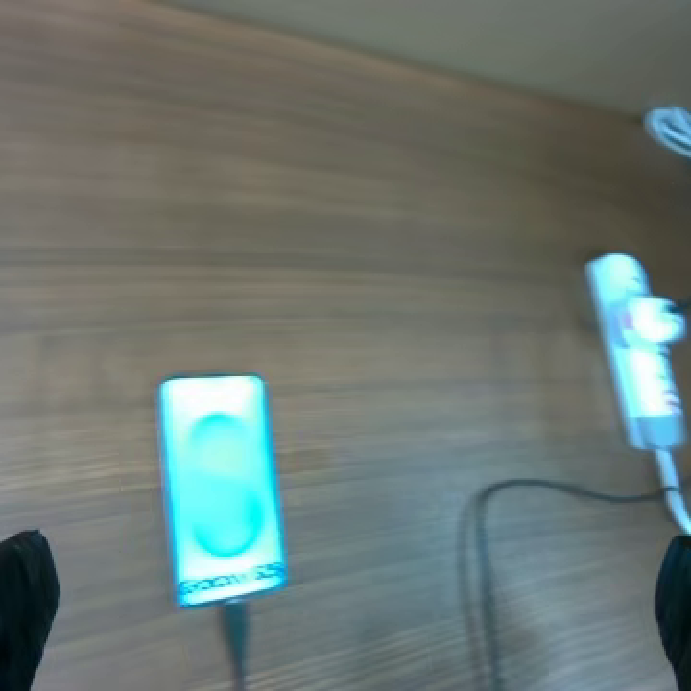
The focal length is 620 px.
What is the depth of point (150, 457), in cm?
39.9
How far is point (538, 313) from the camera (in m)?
0.611
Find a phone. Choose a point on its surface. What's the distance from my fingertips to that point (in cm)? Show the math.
Where the fingertips would meet: pixel (359, 567), depth ≈ 9.5 cm
Phone: pixel (214, 411), depth ≈ 42.1 cm
Ahead = object depth − fingertip depth = 42.1 − 9.5 = 32.6 cm
Right of the fingertips ≈ -10.2 cm
Down from the fingertips ≈ 1.0 cm
Straight-line distance = √(ahead² + right² + down²) = √(32.6² + (-10.2)² + 1.0²) = 34.2 cm
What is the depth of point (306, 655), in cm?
41.0
